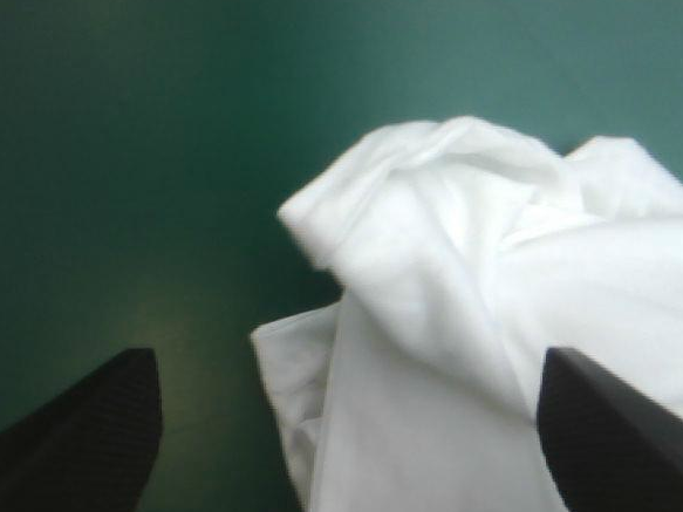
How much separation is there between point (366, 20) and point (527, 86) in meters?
0.054

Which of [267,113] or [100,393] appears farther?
[267,113]

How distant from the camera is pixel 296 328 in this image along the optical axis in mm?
180

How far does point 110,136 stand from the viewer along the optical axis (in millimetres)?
187

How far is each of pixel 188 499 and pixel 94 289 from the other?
7.5 centimetres

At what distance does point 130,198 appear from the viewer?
18.8 cm

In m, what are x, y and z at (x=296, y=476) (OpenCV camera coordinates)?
(-0.014, 0.067, 0.181)

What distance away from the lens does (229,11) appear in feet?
0.595

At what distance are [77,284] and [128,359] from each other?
0.094m

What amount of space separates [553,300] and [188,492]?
13.1 centimetres

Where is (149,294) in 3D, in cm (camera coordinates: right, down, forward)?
(-6.2, 1.2, 18.9)

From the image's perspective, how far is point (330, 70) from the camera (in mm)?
180

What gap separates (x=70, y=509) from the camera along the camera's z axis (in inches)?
3.45

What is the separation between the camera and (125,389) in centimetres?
10.4

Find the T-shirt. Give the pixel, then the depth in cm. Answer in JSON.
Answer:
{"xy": [470, 334], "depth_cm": 15.1}

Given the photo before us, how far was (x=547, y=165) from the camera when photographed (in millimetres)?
165

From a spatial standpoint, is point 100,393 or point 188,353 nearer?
point 100,393
